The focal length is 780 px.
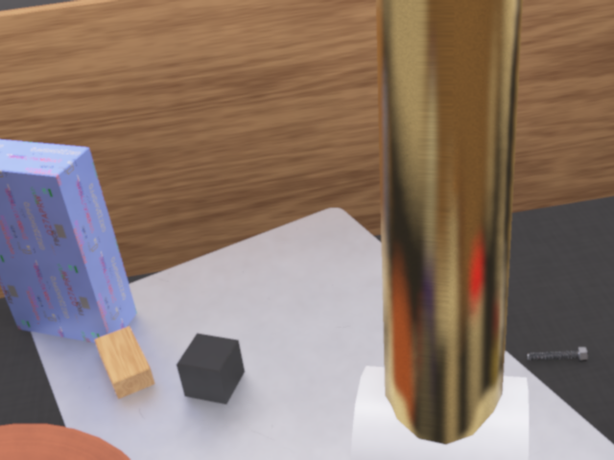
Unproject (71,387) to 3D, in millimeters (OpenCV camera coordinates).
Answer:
(-185, 124, 617)

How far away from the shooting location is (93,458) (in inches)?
20.97

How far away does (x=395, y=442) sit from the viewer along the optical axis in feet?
1.245

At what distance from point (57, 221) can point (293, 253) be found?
0.758 feet

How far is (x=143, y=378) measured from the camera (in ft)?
1.972

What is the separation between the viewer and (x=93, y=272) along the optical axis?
61.6 centimetres

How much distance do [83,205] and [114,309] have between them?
0.101 meters

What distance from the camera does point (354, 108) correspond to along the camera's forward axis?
1004 mm

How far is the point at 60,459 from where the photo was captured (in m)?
0.539

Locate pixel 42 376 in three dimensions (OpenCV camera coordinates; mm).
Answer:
(-213, 118, 632)

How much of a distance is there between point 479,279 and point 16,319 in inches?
18.50

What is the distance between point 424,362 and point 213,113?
0.676 metres

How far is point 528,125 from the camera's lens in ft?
3.460

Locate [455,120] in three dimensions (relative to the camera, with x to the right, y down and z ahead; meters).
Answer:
(0.059, -0.044, 0.310)

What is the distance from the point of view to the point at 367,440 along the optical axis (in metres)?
0.383

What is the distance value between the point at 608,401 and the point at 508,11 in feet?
1.155

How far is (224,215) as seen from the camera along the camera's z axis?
106.4 cm
